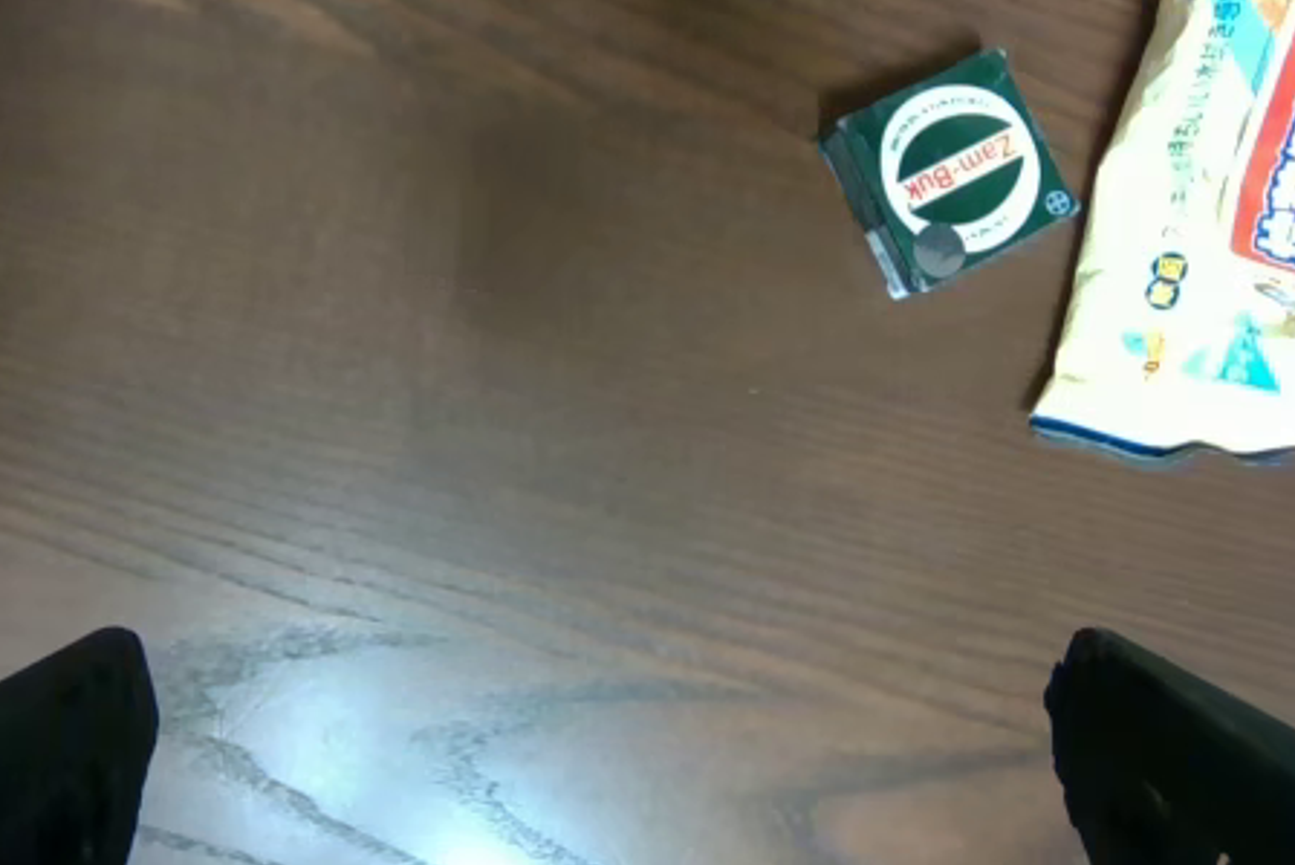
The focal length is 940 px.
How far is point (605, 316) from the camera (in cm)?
31.3
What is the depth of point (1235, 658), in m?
0.34
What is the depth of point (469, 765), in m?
0.30
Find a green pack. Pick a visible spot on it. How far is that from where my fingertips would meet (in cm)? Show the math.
Where the fingertips would meet: pixel (584, 685), depth ≈ 9.5 cm
Green pack: pixel (938, 157), depth ≈ 30.4 cm
Forward = object depth − fingertip depth = 30.4 − 9.5 = 20.9 cm
Right of the fingertips ≈ 11.3 cm
Down from the fingertips ≈ -9.7 cm
Total distance = √(forward² + right² + down²) = √(20.9² + 11.3² + (-9.7)²) = 25.7 cm
